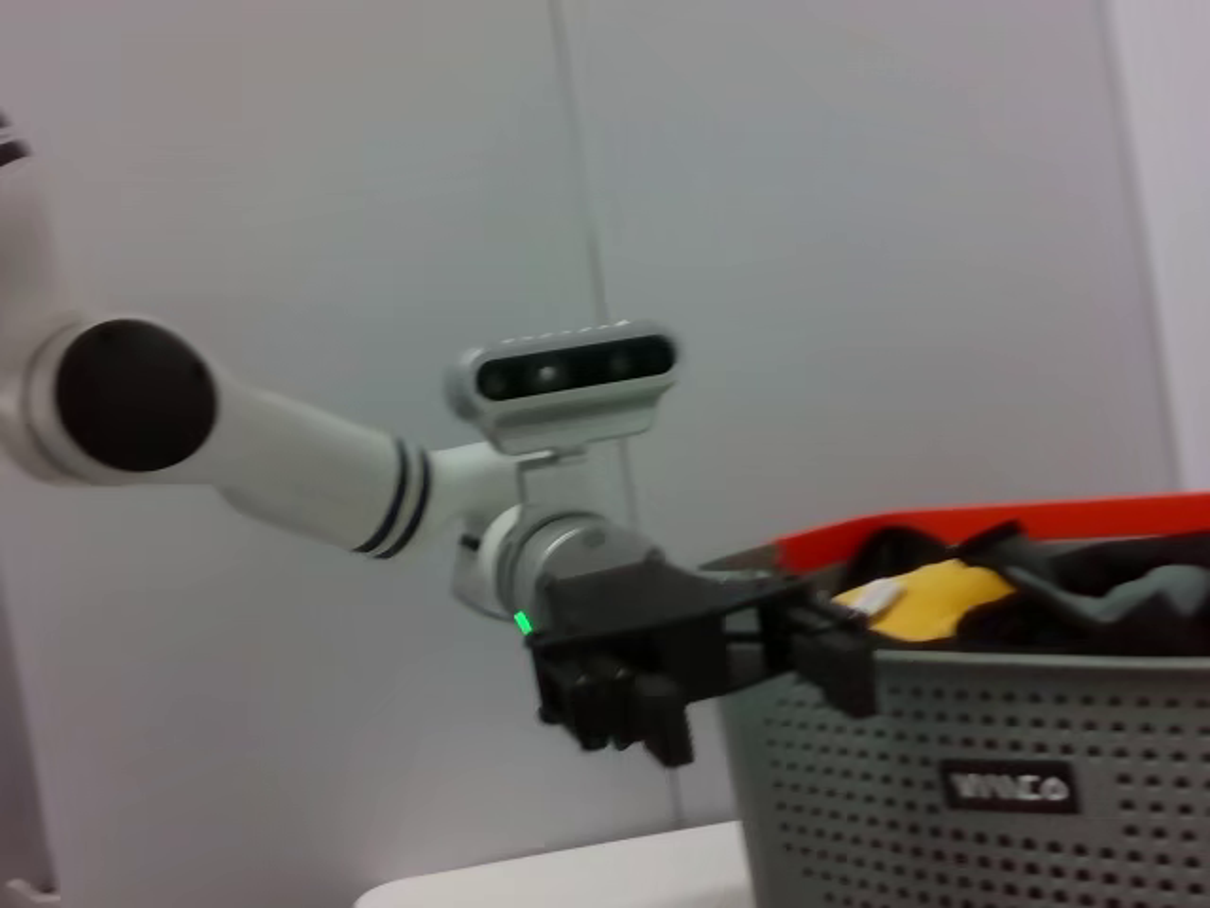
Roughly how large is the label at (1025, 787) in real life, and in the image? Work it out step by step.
Physical size: about 5.6 cm
Edge pixels: (942, 787), (1076, 787)
Apparent size = 1076 - 942 = 134 px
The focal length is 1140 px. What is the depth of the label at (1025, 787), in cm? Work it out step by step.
Depth = focal length * physical size / apparent size = 1140 * 5.6 / 134 = 47.6 cm
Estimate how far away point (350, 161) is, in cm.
74.3
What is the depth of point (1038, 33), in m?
0.809
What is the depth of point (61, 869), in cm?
73.0
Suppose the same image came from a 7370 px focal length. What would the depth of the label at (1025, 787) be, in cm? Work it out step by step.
Depth = focal length * physical size / apparent size = 7370 * 5.6 / 134 = 308.0 cm
